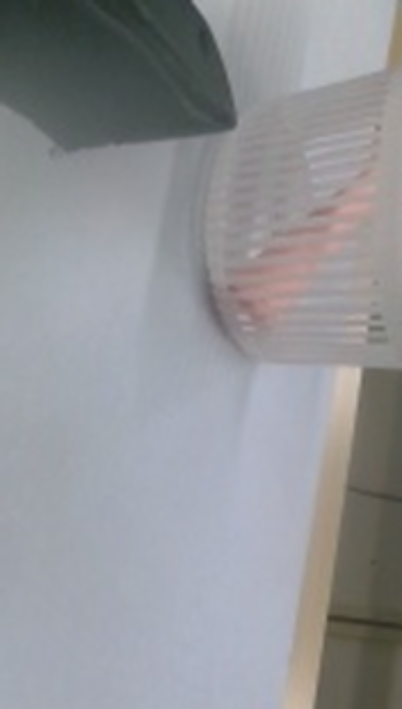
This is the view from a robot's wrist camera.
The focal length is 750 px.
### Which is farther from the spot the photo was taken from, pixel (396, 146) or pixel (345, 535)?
It would be pixel (345, 535).

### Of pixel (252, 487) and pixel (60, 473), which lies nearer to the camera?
Pixel (60, 473), by the look of it.

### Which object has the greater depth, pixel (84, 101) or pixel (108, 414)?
Probably pixel (108, 414).

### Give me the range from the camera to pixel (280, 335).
I'd estimate 13.1 inches.

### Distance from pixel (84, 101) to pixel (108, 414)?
That's roughly 8.1 inches.

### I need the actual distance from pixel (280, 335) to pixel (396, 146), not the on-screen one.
The distance is about 3.6 inches.

